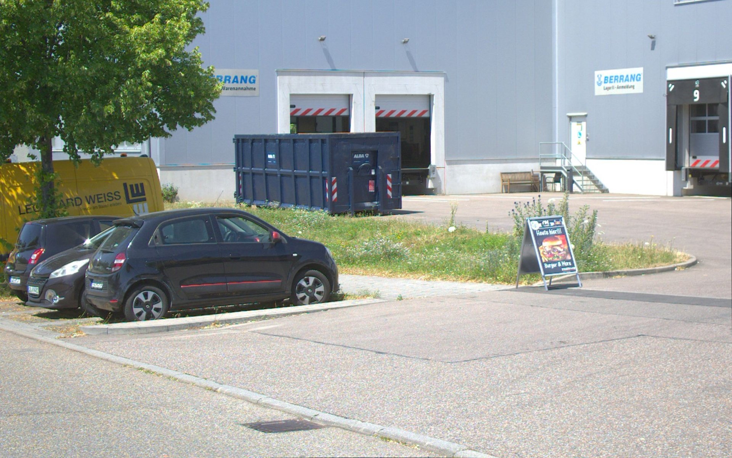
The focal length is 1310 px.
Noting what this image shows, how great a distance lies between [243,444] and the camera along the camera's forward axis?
29.6 feet

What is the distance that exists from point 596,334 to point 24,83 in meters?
12.9

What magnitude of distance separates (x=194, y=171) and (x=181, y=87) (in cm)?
2425

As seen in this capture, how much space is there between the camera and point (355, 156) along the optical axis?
3845 centimetres

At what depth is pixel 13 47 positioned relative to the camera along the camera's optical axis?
22571 mm

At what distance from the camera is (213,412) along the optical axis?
34.8ft

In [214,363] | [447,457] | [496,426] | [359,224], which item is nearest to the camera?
[447,457]

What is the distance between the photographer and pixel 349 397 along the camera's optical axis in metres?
10.8

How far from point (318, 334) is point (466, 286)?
5557 mm

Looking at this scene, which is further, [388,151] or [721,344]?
[388,151]

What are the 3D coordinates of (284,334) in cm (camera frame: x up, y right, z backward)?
(-133, -96, -1598)

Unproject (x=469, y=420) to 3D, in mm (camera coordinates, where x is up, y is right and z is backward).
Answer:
(-1401, 767, -9414)

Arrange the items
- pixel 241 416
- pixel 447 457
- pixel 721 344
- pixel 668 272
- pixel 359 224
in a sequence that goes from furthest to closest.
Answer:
1. pixel 359 224
2. pixel 668 272
3. pixel 721 344
4. pixel 241 416
5. pixel 447 457

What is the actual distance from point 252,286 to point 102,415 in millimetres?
7844

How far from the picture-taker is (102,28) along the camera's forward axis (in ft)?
75.1

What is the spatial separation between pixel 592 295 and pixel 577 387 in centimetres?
708

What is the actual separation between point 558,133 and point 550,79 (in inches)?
92.1

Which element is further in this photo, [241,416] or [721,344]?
[721,344]

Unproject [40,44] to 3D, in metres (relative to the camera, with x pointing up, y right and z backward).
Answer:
(3.20, -5.80, -23.46)

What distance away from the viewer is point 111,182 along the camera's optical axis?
89.3 ft

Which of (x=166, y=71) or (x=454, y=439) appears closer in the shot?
(x=454, y=439)

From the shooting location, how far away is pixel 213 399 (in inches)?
445

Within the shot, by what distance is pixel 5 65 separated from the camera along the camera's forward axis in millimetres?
22345
